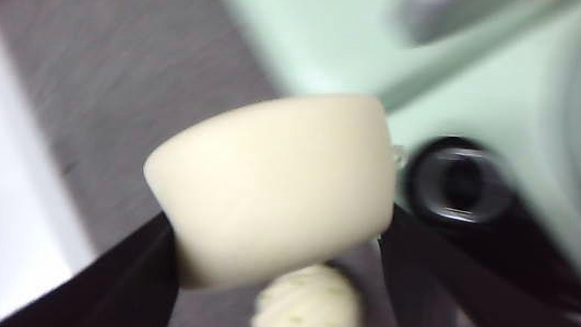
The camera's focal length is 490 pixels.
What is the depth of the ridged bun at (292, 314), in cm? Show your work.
True size: about 5.7 cm
Endpoints: (253, 314), (362, 314)
Size in pixels = 362 - 253 = 109 px
Depth = focal length * true size / size in pixels = 490 * 5.7 / 109 = 25.6 cm
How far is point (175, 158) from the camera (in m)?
0.10
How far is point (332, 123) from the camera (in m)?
0.10
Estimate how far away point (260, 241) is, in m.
0.10
